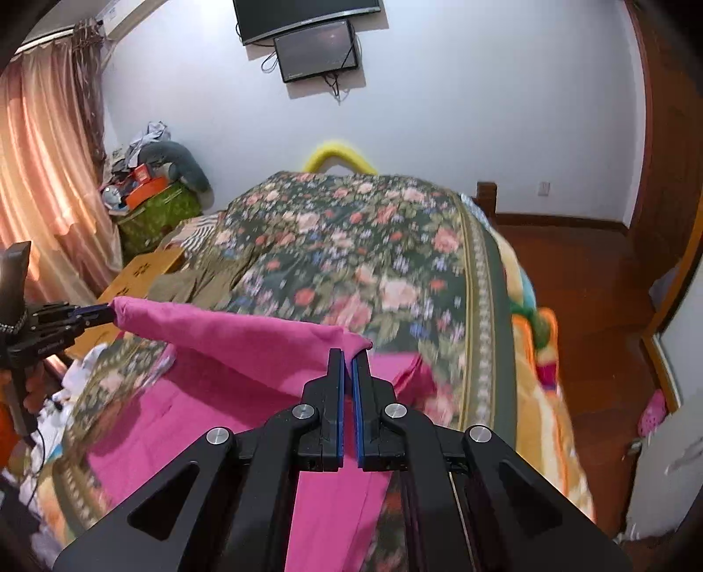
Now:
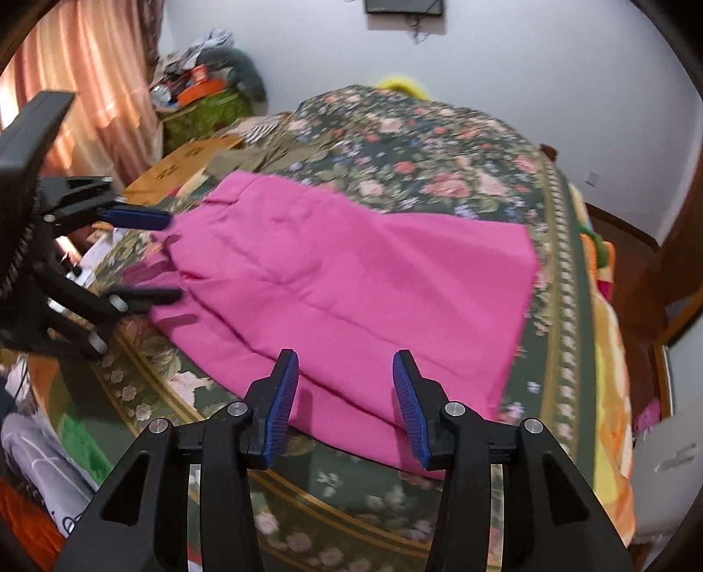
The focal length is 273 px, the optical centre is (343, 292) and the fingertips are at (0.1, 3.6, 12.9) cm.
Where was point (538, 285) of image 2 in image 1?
[442, 419]
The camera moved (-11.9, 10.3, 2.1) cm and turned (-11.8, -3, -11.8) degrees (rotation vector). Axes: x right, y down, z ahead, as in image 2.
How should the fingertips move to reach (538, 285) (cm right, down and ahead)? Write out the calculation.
Match in image 1: (442, 419)
Lens distortion: too large to triangulate
Depth ≈ 23.4 cm
Right of the camera ≈ 20.6 cm
Down from the camera ≈ -0.7 cm
Offset = (right, down, depth) - fingertips = (20.6, -0.7, 23.4) - (0.1, 3.6, 12.9) = (20.5, -4.3, 10.5) cm
Between the fingers? no
